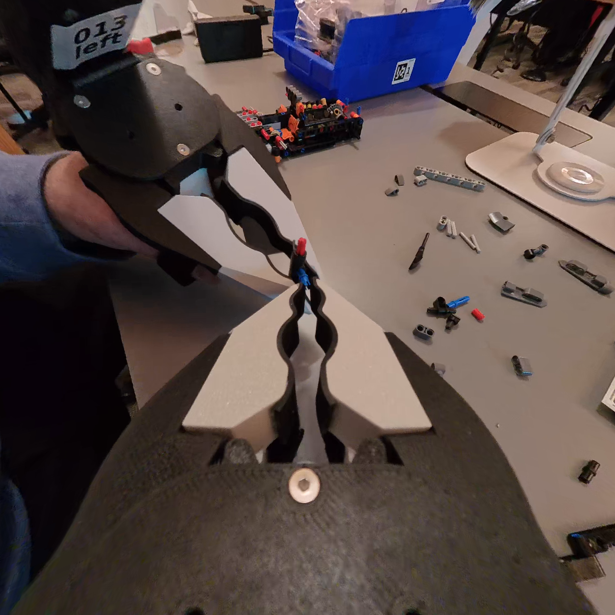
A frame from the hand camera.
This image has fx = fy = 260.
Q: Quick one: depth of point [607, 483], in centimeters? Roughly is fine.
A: 16 cm
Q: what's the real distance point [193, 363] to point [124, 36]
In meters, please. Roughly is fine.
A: 0.15 m
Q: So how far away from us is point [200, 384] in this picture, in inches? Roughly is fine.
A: 3 in
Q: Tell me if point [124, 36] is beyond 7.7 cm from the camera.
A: Yep
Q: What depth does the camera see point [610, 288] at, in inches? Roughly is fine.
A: 9 in
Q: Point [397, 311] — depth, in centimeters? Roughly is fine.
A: 23 cm
